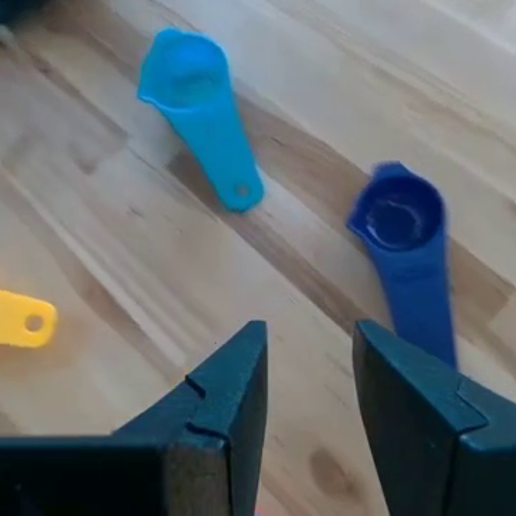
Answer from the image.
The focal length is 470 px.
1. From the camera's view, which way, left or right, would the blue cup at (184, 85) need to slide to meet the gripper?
right
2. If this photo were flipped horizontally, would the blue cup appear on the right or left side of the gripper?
right
